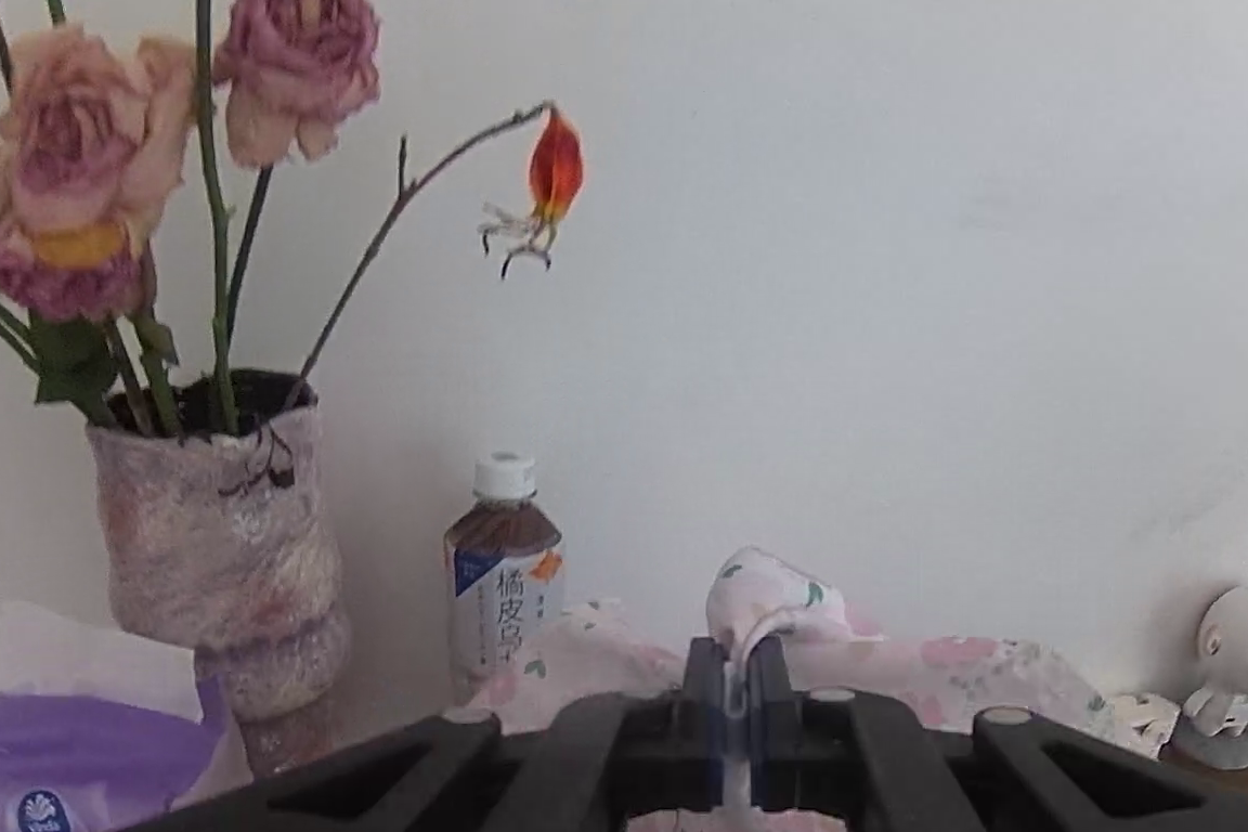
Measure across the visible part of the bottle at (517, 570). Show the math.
Real span ≈ 5.7 cm
Opposite edges: (449, 575), (564, 567)
Span in pixels = √((564 − 449)² + (575 − 567)²) = 115 px
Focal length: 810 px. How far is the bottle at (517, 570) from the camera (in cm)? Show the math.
Depth = focal length × real span / span in pixels = 810 × 5.7 / 115 = 40.1 cm
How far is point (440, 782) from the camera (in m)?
0.076
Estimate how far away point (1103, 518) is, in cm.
50.7
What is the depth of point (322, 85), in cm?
21.5
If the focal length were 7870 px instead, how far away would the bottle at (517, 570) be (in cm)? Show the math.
Depth = focal length × real span / span in pixels = 7870 × 5.7 / 115 = 390.1 cm
